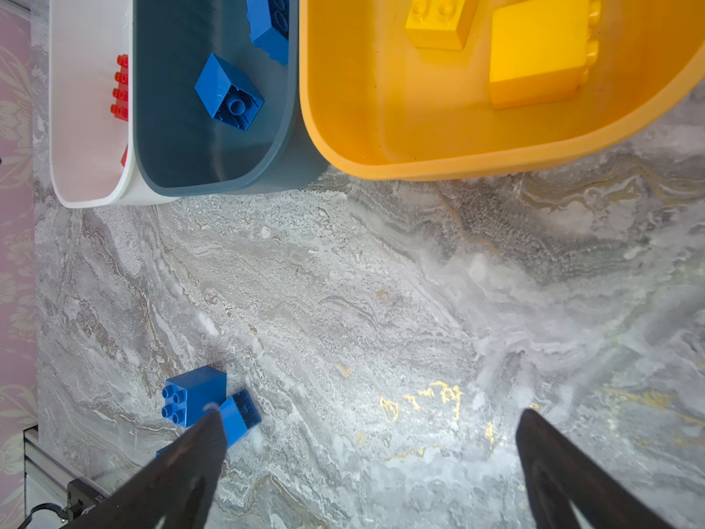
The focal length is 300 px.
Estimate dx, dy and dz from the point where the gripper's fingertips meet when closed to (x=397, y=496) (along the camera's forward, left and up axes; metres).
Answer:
(0.111, -0.027, -0.101)

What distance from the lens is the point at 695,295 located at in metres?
0.127

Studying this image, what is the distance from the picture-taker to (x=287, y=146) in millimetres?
169

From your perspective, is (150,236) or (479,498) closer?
(479,498)

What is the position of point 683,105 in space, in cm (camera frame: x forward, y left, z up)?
(12.7, -15.3, 6.9)

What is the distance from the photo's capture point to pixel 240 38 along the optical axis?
267 mm

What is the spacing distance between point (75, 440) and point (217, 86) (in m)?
0.533

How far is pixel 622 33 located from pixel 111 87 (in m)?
0.476

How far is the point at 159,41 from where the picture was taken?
247 mm

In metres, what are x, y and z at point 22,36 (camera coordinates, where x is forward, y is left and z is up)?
(0.567, 0.599, 0.389)

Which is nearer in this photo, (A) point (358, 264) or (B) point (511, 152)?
(B) point (511, 152)

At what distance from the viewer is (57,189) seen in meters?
0.318

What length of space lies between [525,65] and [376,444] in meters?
0.229

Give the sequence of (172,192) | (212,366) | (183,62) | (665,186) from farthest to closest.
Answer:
1. (212,366)
2. (183,62)
3. (172,192)
4. (665,186)

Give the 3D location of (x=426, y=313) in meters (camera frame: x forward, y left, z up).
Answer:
(0.191, -0.049, -0.030)

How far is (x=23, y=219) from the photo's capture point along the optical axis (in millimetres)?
572

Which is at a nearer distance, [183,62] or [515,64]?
[515,64]

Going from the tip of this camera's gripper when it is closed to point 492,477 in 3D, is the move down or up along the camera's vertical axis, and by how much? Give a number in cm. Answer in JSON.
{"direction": "down", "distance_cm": 7.0}

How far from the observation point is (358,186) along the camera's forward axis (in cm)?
21.5

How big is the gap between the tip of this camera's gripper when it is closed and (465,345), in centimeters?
10.7

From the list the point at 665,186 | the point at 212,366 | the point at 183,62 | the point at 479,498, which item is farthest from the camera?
the point at 212,366

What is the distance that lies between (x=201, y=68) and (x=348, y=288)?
234 millimetres

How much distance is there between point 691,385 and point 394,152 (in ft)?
0.618

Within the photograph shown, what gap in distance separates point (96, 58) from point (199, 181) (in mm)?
230

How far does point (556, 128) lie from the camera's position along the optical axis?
150 mm

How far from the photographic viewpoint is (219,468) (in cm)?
10.2

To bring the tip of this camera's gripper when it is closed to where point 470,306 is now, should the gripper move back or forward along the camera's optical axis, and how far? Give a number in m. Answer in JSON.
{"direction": "forward", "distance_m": 0.082}
